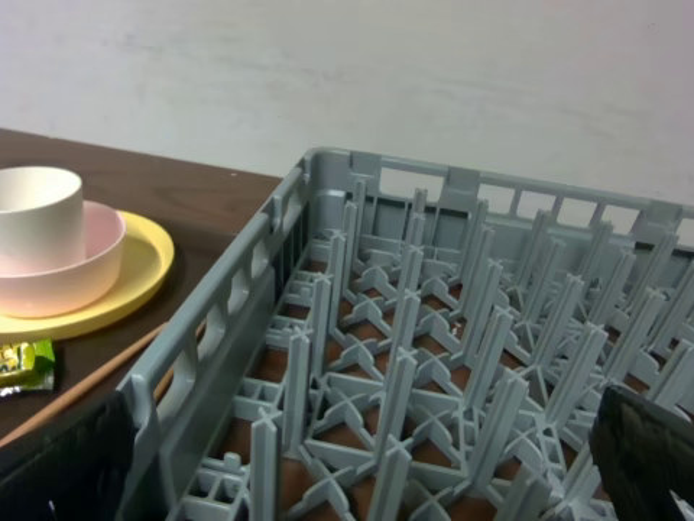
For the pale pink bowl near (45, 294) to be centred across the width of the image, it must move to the right.
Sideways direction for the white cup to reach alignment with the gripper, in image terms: right.
